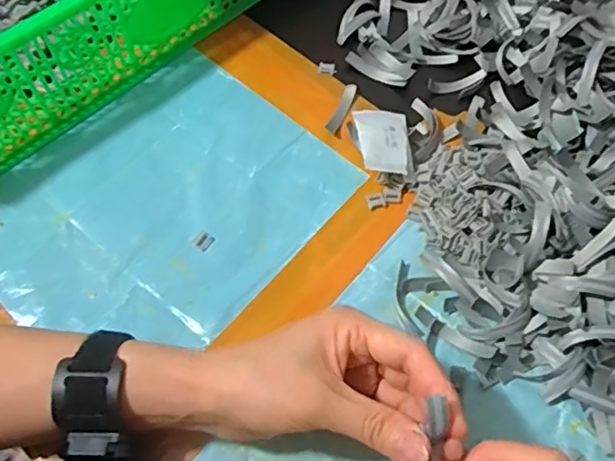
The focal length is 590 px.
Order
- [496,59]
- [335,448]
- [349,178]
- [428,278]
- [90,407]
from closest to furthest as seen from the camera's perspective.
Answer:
[90,407]
[335,448]
[428,278]
[349,178]
[496,59]

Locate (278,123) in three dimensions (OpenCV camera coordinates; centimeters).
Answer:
(-2.3, -8.6, 47.1)

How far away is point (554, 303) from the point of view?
14.88 inches

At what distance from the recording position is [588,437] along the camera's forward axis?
0.354 meters

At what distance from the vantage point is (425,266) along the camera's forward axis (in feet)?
1.341

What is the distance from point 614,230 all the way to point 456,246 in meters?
0.099

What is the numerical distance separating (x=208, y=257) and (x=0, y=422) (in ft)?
0.523

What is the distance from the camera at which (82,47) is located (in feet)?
1.440

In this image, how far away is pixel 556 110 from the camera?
0.470 meters

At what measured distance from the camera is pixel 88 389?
0.998 feet

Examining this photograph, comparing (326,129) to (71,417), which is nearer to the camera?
(71,417)

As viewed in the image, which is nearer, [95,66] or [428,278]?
[428,278]

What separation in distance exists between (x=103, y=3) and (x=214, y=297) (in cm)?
22.4

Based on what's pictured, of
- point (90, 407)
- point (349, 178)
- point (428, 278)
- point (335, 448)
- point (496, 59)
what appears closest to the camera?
point (90, 407)

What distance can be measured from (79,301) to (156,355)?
0.363 ft

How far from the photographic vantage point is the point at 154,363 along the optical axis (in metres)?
0.309

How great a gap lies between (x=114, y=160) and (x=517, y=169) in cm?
29.8

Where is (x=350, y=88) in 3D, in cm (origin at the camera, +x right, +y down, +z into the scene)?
(3.5, -11.5, 48.0)

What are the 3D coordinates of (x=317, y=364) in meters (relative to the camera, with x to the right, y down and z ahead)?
(0.005, 0.067, 0.295)

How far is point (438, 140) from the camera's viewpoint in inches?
17.79

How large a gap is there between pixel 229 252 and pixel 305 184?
0.260 feet

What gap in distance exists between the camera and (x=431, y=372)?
284 millimetres

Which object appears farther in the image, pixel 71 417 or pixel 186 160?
pixel 186 160
